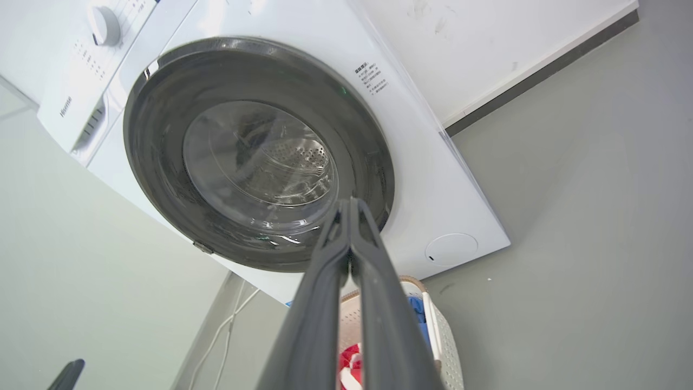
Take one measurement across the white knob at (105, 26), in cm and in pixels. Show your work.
Actual size ≈ 4.3 cm
Endpoints: (90, 26), (119, 26)
Size in pixels = 119 - 90 = 29 px
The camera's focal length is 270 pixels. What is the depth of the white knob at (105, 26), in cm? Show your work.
Distance = focal length * actual size / size in pixels = 270 * 4.3 / 29 = 40.0 cm
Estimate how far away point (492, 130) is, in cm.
91.8
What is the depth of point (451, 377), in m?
0.422
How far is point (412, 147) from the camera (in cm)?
44.9
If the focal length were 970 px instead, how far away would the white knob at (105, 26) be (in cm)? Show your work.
Distance = focal length * actual size / size in pixels = 970 * 4.3 / 29 = 143.8 cm
